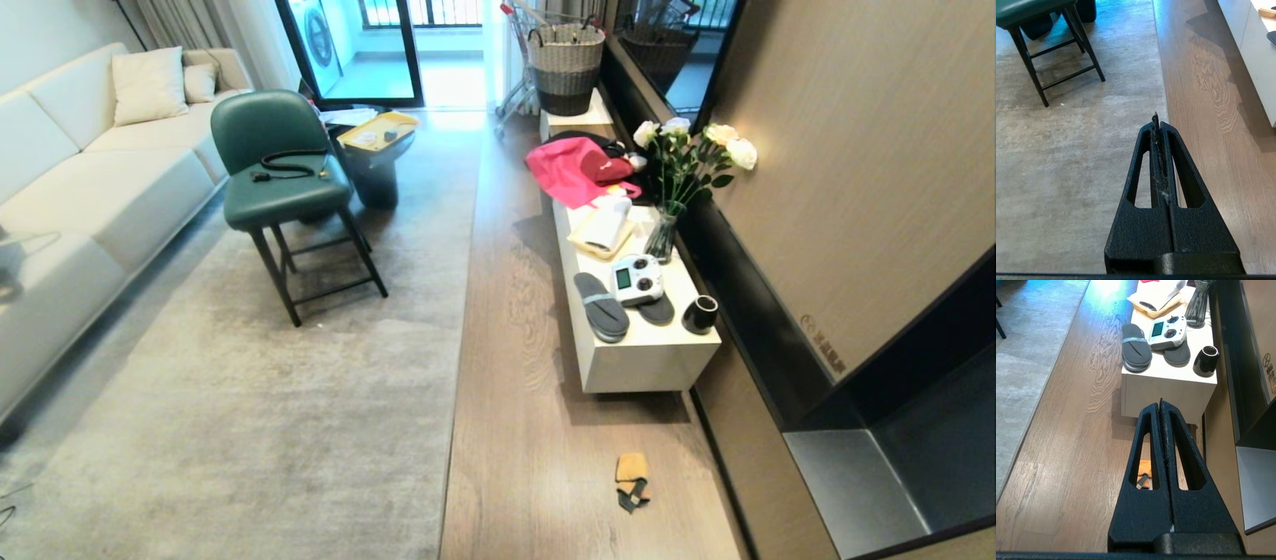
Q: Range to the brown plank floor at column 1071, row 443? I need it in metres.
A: It's 1.25m away.
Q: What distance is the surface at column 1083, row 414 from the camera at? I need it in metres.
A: The camera is 1.34m from the surface at column 1083, row 414.
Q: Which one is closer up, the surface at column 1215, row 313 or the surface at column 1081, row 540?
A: The closer one is the surface at column 1081, row 540.
